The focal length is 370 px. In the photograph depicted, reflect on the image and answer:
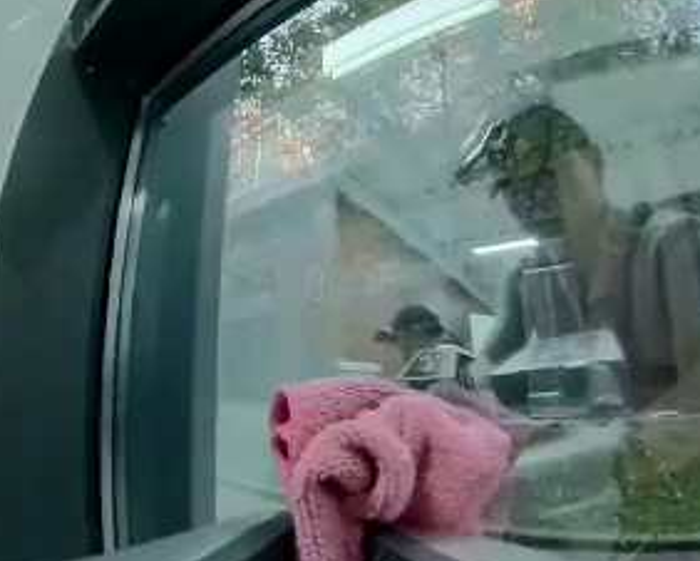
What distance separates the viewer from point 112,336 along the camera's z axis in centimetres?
26.2

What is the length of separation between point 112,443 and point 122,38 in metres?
0.329

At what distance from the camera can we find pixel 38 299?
0.736ft

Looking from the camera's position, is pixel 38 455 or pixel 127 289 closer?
pixel 38 455

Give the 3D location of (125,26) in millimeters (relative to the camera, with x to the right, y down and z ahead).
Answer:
(-176, -211, 250)

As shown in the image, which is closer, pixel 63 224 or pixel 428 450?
pixel 428 450

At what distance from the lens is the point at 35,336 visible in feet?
0.714

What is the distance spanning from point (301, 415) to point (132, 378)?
0.240 meters

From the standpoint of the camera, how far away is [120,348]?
0.264 meters

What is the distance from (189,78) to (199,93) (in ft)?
0.056

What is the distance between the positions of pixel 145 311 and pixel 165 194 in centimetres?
11.1

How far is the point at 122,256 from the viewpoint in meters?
0.282

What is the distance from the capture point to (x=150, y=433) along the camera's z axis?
0.880 ft

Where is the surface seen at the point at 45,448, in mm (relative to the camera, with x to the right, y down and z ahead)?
(-217, 113, 203)

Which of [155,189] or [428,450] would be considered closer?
[428,450]

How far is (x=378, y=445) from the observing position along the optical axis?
87mm

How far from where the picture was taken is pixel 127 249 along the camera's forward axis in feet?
0.940

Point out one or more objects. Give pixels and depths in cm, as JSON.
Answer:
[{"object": "pink cloth", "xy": [385, 453], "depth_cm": 8.6}]
